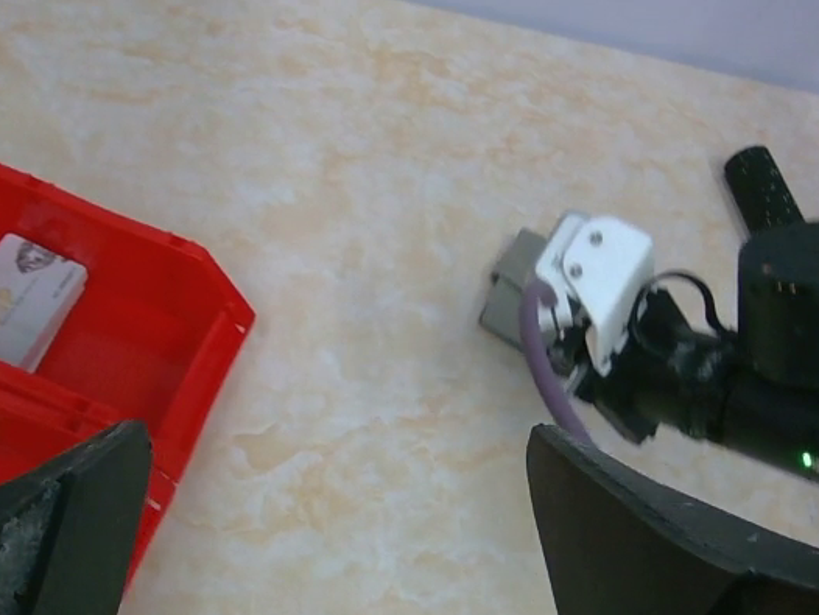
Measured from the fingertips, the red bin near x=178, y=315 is 31.6 cm away.
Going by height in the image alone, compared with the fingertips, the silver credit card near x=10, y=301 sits higher.
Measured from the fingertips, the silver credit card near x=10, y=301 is 32.3 cm away.
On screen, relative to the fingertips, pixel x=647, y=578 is lower.
